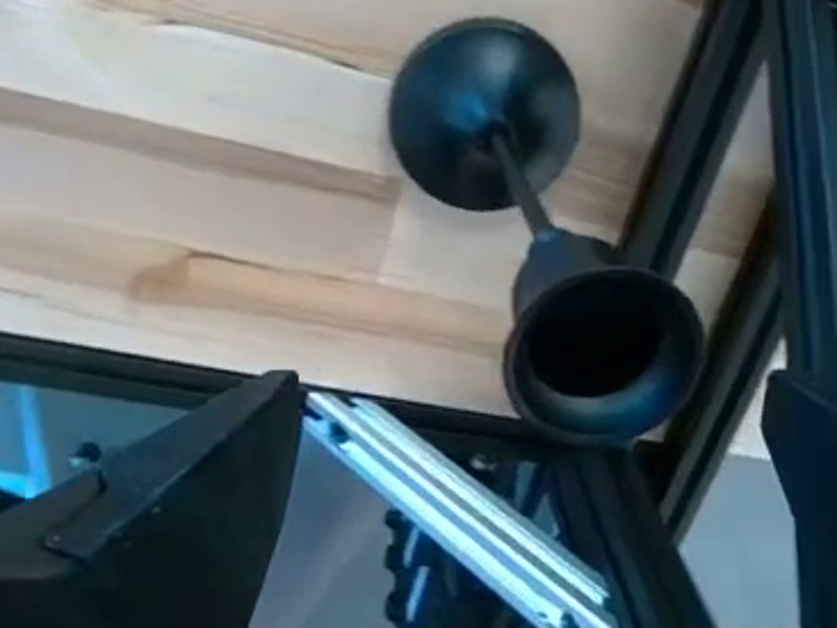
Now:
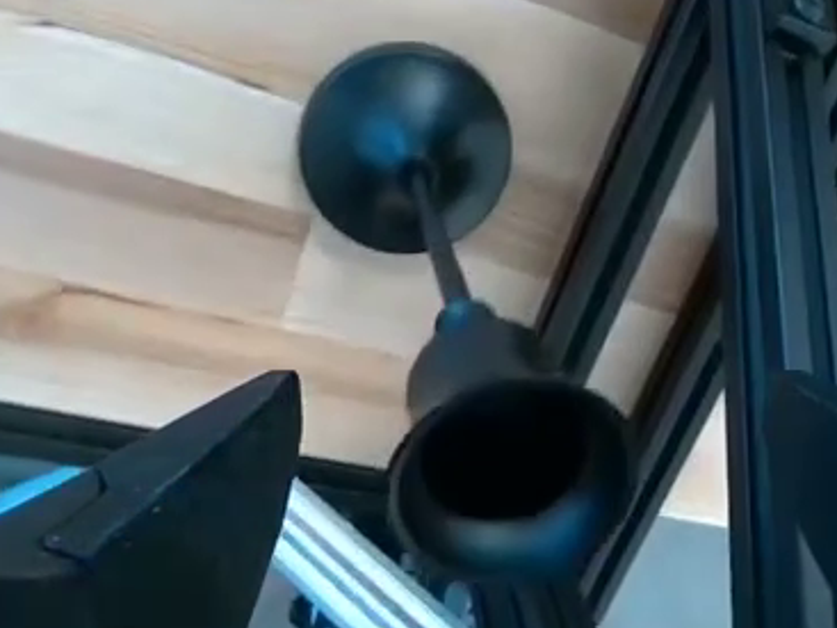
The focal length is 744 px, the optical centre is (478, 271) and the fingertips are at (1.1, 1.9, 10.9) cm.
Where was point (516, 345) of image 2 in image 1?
[598, 254]
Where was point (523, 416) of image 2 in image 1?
[608, 308]
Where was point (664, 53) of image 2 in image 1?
[720, 12]
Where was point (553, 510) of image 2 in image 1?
[634, 385]
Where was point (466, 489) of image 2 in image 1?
[564, 371]
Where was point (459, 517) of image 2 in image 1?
[559, 394]
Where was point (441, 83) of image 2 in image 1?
[513, 52]
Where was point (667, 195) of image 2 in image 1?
[725, 147]
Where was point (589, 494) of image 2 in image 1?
[665, 369]
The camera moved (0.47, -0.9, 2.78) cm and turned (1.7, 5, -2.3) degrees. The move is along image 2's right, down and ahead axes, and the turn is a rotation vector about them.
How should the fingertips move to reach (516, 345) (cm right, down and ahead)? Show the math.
Same point in image 1: (598, 254)
Lens distortion: small
Corrected for the turn = (598, 254) rotated by (-1.7, -5, 2.3) degrees = (532, 280)
Disparity in y = 280 − 345 = -65 px
Pixels from centre = 280 − 271 = 9 px
Depth = (focal length × move down − pixels from centre × move ahead) ÷ disparity = (744 × (-0.9) − 9 × 2.78) ÷ (-65) = (-669.6 − 25.02) ÷ (-65) = -694.62 ÷ (-65) = 10.7 cm
Right of the camera = (x − centre x) × depth ÷ focal length = (516 − 478) × 10.7 ÷ 744 = 0.5 cm
Down from the camera = (y − centre y) × depth ÷ focal length = (345 − 271) × 10.7 ÷ 744 = 1.1 cm
From the fingertips = (right, down, depth) − fingertips = (0.5, 1.1, 10.7) − (1.1, 1.9, 10.9) = (-0.6, -0.8, -0.2) cm
Between the fingers? yes
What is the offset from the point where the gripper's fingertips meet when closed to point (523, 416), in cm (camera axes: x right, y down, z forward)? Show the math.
Same point in image 1: (608, 308)
Lens distortion: small
Corrected for the turn = (608, 308) rotated by (-1.7, -5, 2.3) degrees = (540, 333)
Disparity in y = 333 − 416 = -83 px
Pixels from centre = 333 − 271 = 62 px
Depth = (focal length × move down − pixels from centre × move ahead) ÷ disparity = (744 × (-0.9) − 62 × 2.78) ÷ (-83) = (-669.6 − 172.36) ÷ (-83) = -841.96 ÷ (-83) = 10.1 cm
Right of the camera = (x − centre x) × depth ÷ focal length = (523 − 478) × 10.1 ÷ 744 = 0.6 cm
Down from the camera = (y − centre y) × depth ÷ focal length = (416 − 271) × 10.1 ÷ 744 = 2.0 cm
From the fingertips = (right, down, depth) − fingertips = (0.6, 2.0, 10.1) − (1.1, 1.9, 10.9) = (-0.5, 0.1, -0.8) cm
Between the fingers? yes
